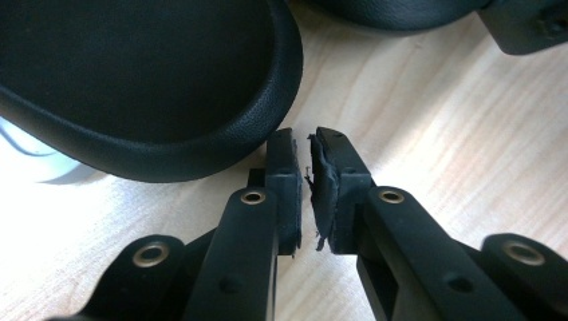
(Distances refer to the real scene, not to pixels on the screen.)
**Question:** Based on this photo, what's the distance between pixel [334, 202] and pixel [481, 205]? A rough figure will do.
**Answer:** Around 9 cm.

**Question:** State how much farther from the camera pixel [481, 205] is than pixel [134, 68]. A rough figure will do.
**Answer:** Looks like 3 cm.

**Question:** How far is pixel [334, 202] from where the picture was taken? A rough figure will do.
**Answer:** Its depth is about 8 cm.

**Question:** Checking: how far is pixel [174, 157] from my camera right now? A rough figure will do.
**Answer:** Depth: 9 cm.

**Question:** Please determine how far apart pixel [134, 68] and pixel [174, 157] are. A rough figure will do.
**Answer:** Somewhere around 3 cm.

**Question:** For the log: distance between pixel [291, 224] and pixel [186, 92]? A rough figure will do.
**Answer:** About 5 cm apart.

**Question:** How far into the scene is pixel [291, 224], counting from the camera? A rough figure will do.
**Answer:** I'd estimate 8 cm.

